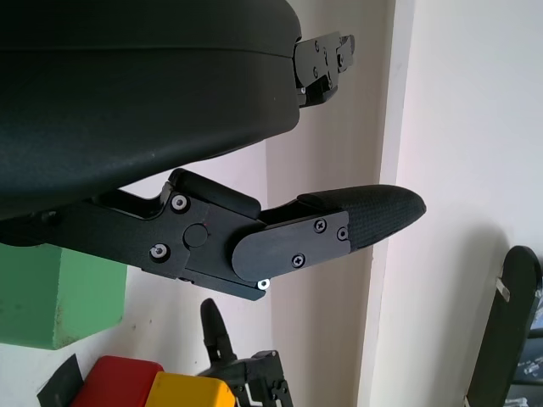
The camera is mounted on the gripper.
the surface at (500, 47) vs the surface at (74, 264), which is further away
Tell me briefly. -> The surface at (500, 47) sits farther back.
Looking at this photo, what's the depth of the surface at (415, 325)? Tell me briefly. -> Close to 0.463 metres.
From the camera, how far is the surface at (462, 128)? Tell me briefly. -> 0.383 metres from the camera.
How far does the camera sit from the surface at (541, 227)? Tell me briefly. -> 0.401 metres, roughly.
Estimate the distance between the camera and the surface at (514, 24). Tell me briefly. -> Looks like 0.349 metres.
The surface at (384, 97) — depth? Tell me briefly. -> 0.379 metres.
